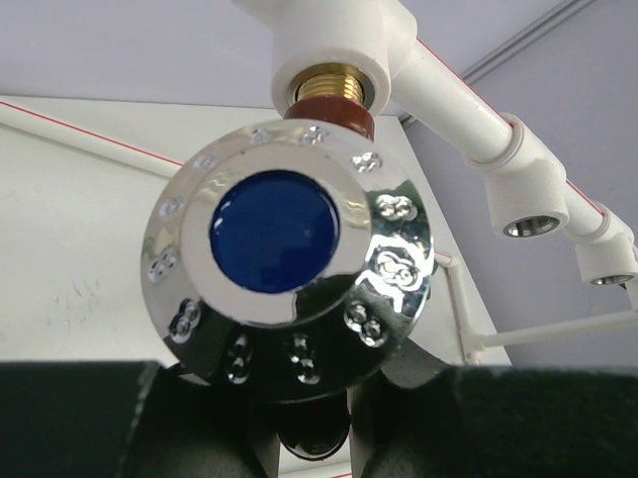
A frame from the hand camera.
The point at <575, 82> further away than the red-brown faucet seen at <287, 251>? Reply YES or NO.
YES
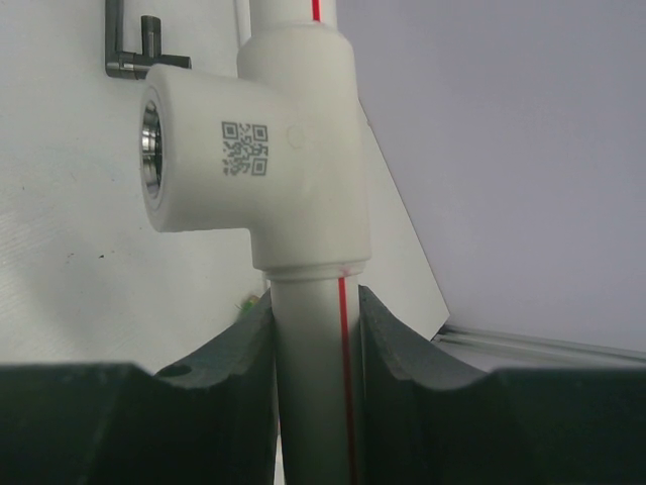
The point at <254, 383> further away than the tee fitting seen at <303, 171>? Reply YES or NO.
NO
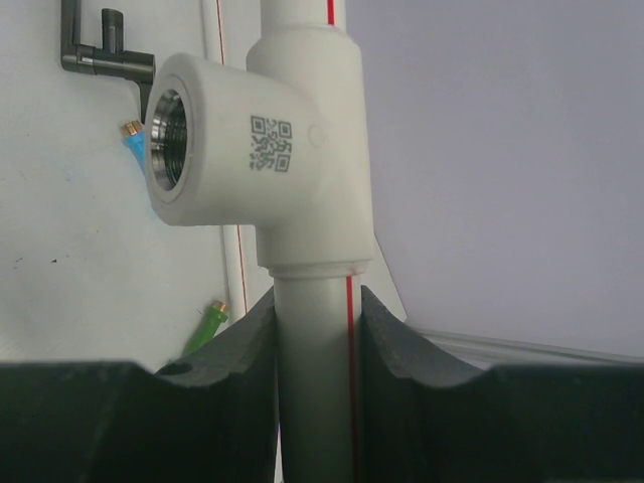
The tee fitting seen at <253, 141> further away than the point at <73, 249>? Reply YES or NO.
NO
